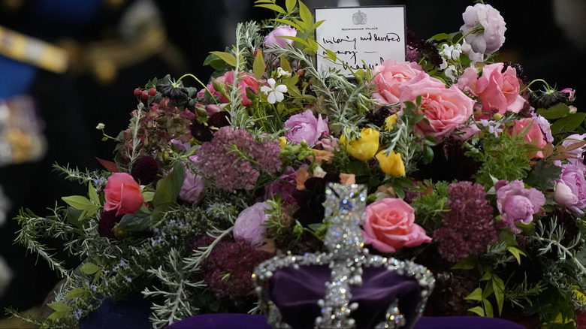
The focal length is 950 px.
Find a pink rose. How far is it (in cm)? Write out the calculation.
Location: (437, 105)
Edge pixels: (406, 83), (463, 125)
Apparent span = √((463 - 406)² + (125 - 83)²) = 71 px
Real span ≈ 8.8 cm
Distance from the camera = focal length · real span / apparent span = 950 · 8.8 / 71 = 117.7 cm
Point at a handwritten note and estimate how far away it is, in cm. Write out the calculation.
Location: (360, 36)
Edge pixels: (317, 40), (404, 31)
Apparent span = √((404 - 317)² + (40 - 31)²) = 87 px
Real span ≈ 12.3 cm
Distance from the camera = focal length · real span / apparent span = 950 · 12.3 / 87 = 134.3 cm
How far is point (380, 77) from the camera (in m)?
1.240
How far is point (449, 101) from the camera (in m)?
1.174
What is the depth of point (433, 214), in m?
1.078
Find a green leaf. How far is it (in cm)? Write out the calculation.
Location: (169, 186)
Edge pixels: (155, 206), (182, 165)
Apparent span = √((182 - 155)² + (206 - 165)²) = 49 px
Real span ≈ 6.0 cm
Distance from the camera = focal length · real span / apparent span = 950 · 6.0 / 49 = 116.3 cm
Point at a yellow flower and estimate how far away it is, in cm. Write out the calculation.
Location: (363, 144)
Edge pixels: (346, 151), (378, 137)
Apparent span = √((378 - 346)² + (151 - 137)²) = 35 px
Real span ≈ 4.0 cm
Distance from the camera = focal length · real span / apparent span = 950 · 4.0 / 35 = 108.6 cm
